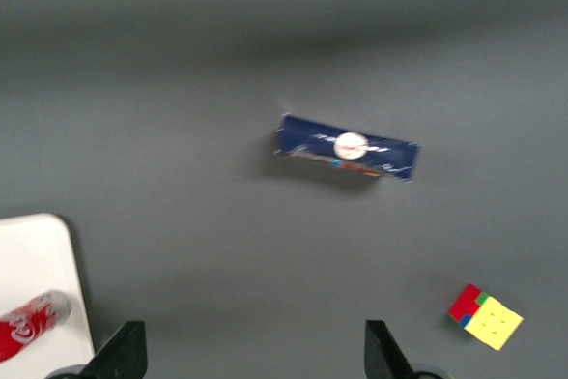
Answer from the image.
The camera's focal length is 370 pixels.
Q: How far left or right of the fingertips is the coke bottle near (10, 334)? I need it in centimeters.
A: Roughly 31.2cm to the left for the coke bottle near (10, 334).
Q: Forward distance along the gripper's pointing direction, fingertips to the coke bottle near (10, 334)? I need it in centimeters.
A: About 27.3cm, forward only.
